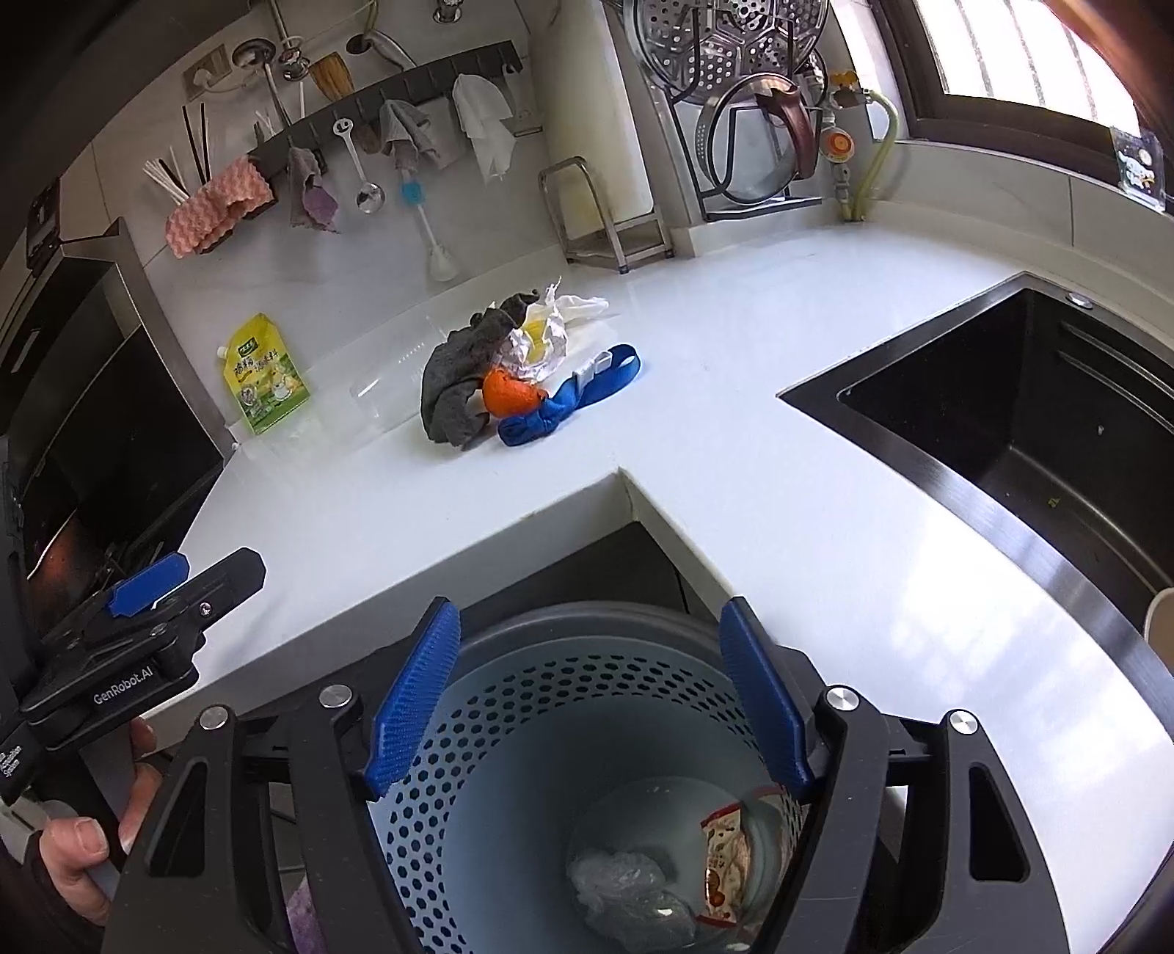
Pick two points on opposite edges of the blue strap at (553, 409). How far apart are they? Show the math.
Real size ≈ 10.2 cm
Edges: (504, 442), (637, 354)
Size in pixels = sqrt((637 - 504)^2 + (442 - 354)^2) = 159 px
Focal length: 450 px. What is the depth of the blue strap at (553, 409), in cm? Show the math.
Distance = focal length * real size / size in pixels = 450 * 10.2 / 159 = 28.9 cm
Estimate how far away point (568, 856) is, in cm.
31.8
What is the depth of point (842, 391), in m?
0.213
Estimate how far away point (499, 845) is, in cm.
28.0
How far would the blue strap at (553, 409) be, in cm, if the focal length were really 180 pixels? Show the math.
Distance = focal length * real size / size in pixels = 180 * 10.2 / 159 = 11.5 cm
